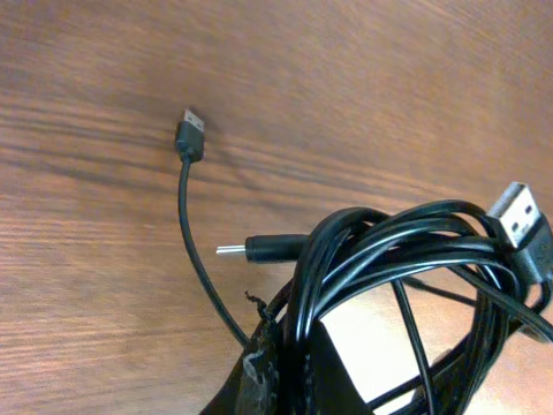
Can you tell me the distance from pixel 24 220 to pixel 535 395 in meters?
0.467

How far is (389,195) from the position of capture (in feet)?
0.898

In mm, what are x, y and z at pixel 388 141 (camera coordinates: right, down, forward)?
(84, -50, 276)

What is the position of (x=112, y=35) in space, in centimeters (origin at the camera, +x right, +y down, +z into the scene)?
(-8.0, -8.4, 18.6)

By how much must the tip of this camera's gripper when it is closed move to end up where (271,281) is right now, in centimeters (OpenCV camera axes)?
(-0.8, 1.0, 12.8)

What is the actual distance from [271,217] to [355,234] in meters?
0.119

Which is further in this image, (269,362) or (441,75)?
(441,75)

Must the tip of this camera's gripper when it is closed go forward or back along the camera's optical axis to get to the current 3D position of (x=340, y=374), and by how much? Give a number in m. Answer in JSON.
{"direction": "back", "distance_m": 0.028}

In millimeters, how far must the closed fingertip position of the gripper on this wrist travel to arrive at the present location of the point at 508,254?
71

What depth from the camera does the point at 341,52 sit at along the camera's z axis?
0.257 meters

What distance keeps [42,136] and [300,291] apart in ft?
0.475

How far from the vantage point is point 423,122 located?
11.68 inches

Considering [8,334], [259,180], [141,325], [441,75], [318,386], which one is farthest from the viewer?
[441,75]

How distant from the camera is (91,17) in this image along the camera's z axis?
0.596 feet

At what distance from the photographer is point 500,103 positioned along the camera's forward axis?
0.355 meters

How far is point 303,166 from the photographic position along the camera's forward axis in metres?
0.238

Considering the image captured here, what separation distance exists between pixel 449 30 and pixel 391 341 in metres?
0.269

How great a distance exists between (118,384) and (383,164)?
0.213 metres

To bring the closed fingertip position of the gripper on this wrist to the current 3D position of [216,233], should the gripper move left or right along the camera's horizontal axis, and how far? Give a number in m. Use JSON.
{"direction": "left", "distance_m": 0.038}

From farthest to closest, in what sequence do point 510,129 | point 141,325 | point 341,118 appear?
point 510,129
point 341,118
point 141,325

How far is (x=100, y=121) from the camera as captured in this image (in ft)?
0.597

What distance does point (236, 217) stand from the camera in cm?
21.4

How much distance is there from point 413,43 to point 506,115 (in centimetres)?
14.4

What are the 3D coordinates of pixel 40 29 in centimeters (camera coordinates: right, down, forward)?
(-10.5, -7.9, 17.2)

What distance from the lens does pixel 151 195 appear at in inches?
7.56

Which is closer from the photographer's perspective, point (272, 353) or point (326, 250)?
point (272, 353)

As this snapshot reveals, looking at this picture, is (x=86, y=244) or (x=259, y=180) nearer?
(x=86, y=244)
